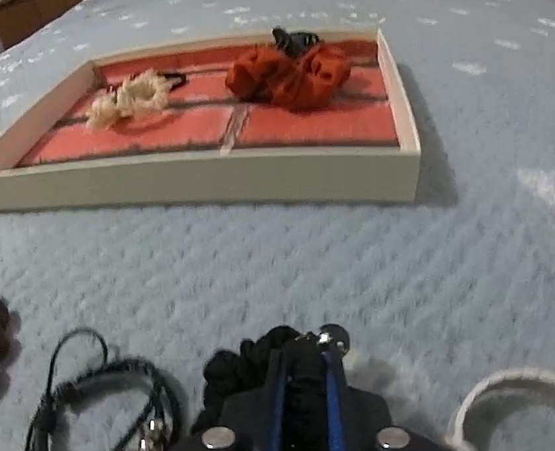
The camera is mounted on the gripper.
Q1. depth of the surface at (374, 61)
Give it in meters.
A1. about 0.388 m

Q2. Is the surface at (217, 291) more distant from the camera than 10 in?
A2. nope

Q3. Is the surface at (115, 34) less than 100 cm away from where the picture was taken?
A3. yep

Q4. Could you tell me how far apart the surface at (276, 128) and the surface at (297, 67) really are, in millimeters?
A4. about 52 mm

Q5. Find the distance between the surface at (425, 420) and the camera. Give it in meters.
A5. about 0.134 m

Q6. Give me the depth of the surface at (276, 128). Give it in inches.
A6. about 11.7 in

